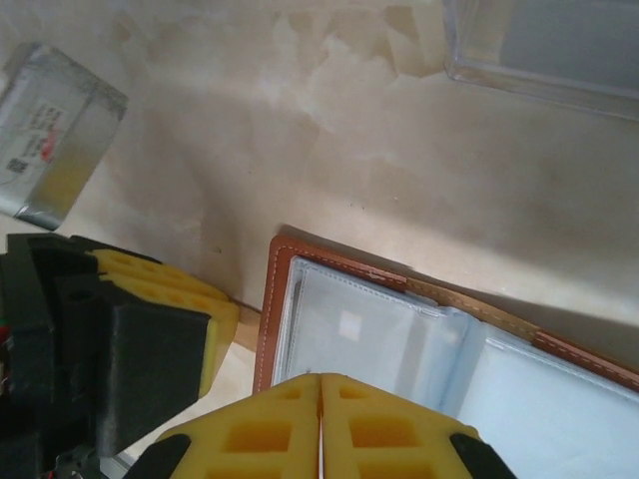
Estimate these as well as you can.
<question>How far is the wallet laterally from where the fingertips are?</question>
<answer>Right by 6.9 centimetres.</answer>
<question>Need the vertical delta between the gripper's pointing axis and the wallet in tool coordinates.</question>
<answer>Down by 2.1 centimetres.</answer>
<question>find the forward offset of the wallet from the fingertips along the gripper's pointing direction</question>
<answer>1.5 centimetres.</answer>
